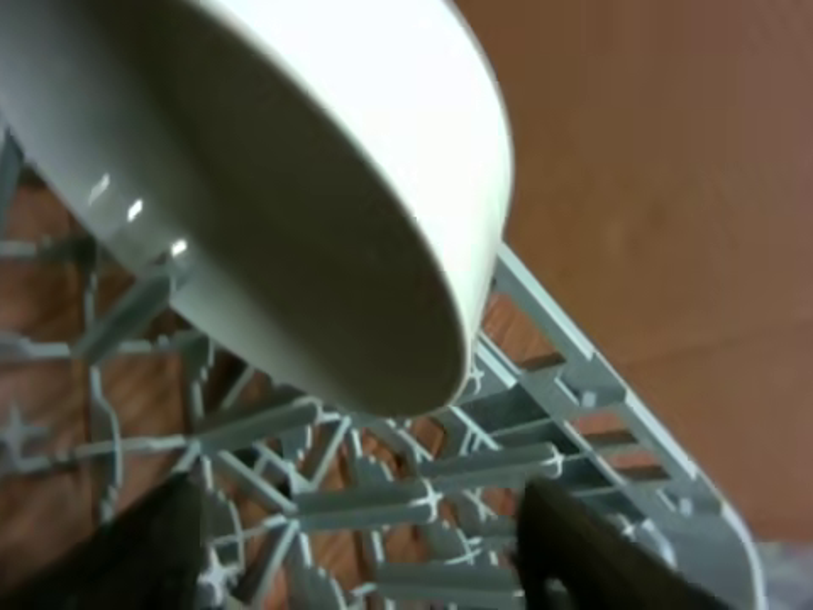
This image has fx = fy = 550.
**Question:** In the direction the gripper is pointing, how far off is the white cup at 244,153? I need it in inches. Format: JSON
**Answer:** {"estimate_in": 2.9}

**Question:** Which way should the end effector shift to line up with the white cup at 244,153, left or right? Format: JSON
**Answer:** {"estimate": "left"}

